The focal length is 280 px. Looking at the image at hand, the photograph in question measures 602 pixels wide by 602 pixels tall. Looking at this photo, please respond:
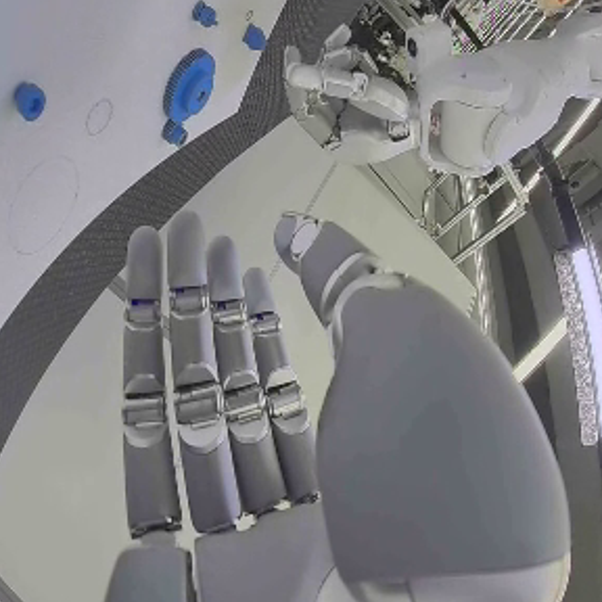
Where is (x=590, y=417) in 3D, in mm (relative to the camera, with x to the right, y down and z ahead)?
(624, 190, 382)

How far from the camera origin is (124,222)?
1.073 ft

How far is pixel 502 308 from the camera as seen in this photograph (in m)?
2.357

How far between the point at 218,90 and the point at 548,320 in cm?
271.6

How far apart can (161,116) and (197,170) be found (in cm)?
21.3

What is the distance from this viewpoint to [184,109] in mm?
253

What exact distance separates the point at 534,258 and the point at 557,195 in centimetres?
228.6

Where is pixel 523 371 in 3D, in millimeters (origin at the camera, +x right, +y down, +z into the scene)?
(1314, 313, 1318)

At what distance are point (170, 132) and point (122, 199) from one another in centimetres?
8.7

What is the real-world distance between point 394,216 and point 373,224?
0.110 meters

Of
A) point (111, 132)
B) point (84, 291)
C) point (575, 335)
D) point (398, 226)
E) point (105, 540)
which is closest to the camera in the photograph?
point (111, 132)

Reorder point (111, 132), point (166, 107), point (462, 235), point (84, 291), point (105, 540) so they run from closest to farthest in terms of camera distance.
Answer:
point (111, 132)
point (166, 107)
point (84, 291)
point (105, 540)
point (462, 235)

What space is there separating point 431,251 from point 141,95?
1.354 metres

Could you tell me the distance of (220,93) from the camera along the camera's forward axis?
0.337 meters

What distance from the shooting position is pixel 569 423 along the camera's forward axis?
1470 millimetres

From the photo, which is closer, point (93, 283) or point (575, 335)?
point (93, 283)

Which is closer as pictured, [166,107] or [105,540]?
[166,107]

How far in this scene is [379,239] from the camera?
52.52 inches

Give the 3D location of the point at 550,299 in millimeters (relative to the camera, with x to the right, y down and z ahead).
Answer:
(2183, -60, 1871)

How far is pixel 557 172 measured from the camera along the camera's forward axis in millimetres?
522

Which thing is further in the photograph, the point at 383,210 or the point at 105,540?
the point at 383,210

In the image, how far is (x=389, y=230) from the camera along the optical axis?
132.6cm

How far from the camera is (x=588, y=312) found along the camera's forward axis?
1.416 feet
